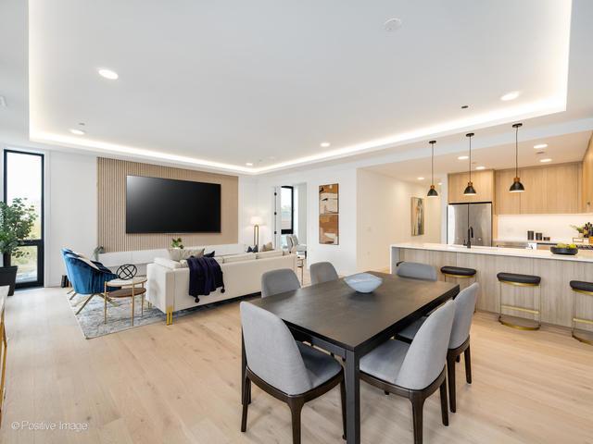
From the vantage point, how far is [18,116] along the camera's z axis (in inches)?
142

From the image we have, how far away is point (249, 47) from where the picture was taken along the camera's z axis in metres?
2.44

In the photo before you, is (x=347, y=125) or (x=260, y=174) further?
(x=260, y=174)

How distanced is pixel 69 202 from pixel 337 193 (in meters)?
5.69

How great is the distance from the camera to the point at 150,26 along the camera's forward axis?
216 cm

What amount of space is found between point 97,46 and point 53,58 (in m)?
0.58

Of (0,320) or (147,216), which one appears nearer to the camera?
(0,320)

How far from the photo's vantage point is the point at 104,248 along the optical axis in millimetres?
5887

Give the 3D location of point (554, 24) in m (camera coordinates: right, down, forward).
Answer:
(1.97, -1.51, 2.11)

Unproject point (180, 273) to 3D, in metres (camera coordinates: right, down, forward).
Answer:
(-1.55, 0.69, 3.71)

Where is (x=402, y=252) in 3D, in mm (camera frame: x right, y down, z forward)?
(1882, 551, 4918)

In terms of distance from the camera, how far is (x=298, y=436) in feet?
4.80

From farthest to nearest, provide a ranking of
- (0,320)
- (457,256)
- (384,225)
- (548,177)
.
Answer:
(384,225)
(548,177)
(457,256)
(0,320)

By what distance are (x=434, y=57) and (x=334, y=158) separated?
3552 millimetres

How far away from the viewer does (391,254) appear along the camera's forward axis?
4875 millimetres

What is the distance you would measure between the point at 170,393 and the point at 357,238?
5.01 meters

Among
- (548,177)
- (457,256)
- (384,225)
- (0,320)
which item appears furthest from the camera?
(384,225)

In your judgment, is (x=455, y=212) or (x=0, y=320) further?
(x=455, y=212)

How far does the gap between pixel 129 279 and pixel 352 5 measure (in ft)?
13.8

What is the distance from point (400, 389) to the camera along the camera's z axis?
1.53 m

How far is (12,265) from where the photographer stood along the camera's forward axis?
506 centimetres

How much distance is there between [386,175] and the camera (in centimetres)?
735

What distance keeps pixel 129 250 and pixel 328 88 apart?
18.4 ft
